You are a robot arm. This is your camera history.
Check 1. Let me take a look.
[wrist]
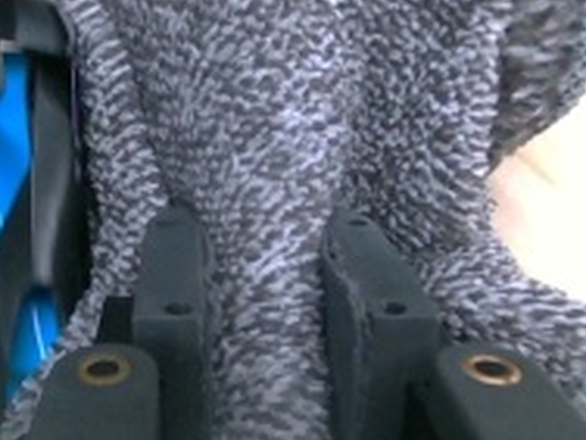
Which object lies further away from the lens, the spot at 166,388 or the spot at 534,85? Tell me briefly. The spot at 534,85 is more distant.
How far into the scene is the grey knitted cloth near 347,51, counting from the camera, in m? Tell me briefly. About 0.087 metres.
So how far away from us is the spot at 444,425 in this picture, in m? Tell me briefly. 0.063 metres.
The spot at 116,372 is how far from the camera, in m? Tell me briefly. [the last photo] Maybe 0.064 metres.
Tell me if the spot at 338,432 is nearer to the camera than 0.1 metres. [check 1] Yes.
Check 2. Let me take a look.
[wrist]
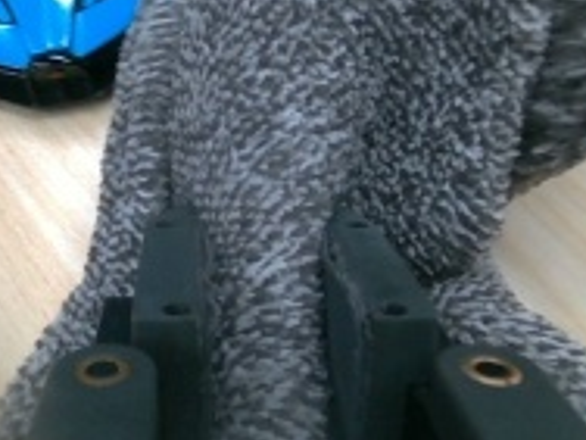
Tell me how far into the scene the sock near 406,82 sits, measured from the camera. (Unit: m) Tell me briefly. Maybe 0.089 metres.
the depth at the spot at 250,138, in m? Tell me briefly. About 0.085 metres from the camera.
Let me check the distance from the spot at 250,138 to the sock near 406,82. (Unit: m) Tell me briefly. Just about 0.021 metres.
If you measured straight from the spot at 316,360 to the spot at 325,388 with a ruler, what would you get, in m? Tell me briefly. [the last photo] roughly 0.003 metres
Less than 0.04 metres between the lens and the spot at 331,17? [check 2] No.
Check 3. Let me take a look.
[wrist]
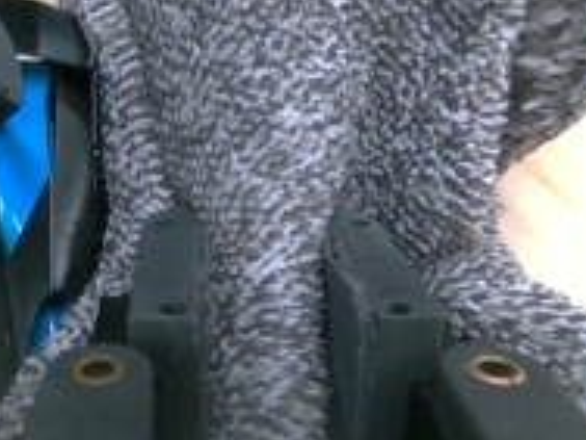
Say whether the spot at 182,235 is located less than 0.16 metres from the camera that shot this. Yes.
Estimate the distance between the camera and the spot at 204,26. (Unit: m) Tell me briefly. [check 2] Roughly 0.089 metres from the viewpoint.
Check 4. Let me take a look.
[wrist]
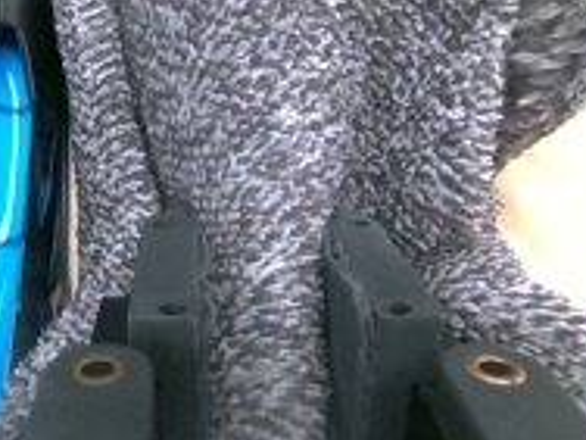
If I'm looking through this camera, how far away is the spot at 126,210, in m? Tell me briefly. 0.089 metres.
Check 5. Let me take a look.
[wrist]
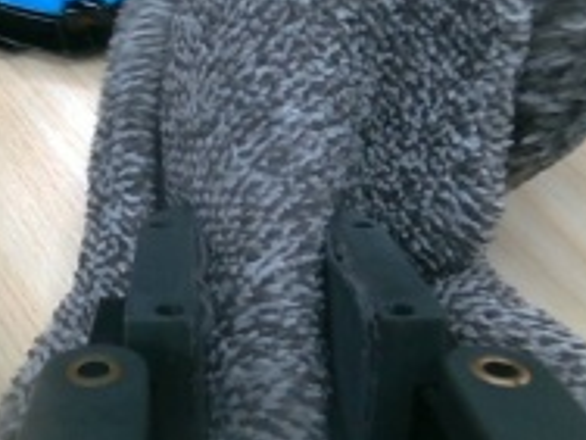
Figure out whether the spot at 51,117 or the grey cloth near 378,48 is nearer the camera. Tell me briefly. The grey cloth near 378,48 is the nearer one.
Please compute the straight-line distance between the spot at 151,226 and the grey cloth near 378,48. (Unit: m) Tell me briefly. roughly 0.036 metres
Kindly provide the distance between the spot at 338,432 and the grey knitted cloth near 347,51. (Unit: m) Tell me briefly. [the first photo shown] Around 0.046 metres, point to point.
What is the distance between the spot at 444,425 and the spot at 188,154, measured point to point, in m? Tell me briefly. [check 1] roughly 0.043 metres
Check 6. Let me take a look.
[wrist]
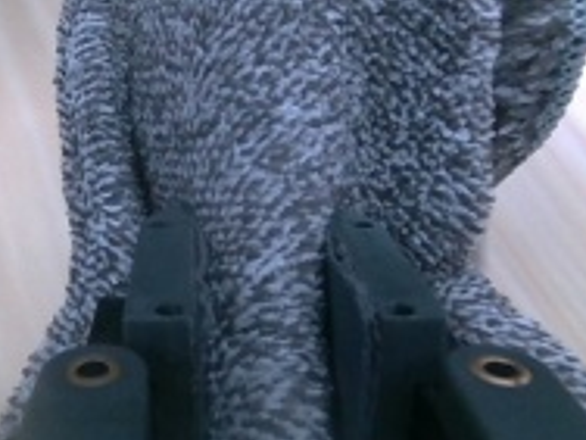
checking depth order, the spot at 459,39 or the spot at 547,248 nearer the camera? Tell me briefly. The spot at 459,39 sits closer.
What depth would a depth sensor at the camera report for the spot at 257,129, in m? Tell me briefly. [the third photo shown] About 0.083 metres from the camera.
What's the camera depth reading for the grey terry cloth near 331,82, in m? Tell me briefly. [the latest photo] Close to 0.097 metres.
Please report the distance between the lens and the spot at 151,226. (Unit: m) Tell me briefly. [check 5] The camera is 0.081 metres from the spot at 151,226.
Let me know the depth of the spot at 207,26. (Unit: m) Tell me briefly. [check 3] The camera is 0.086 metres from the spot at 207,26.
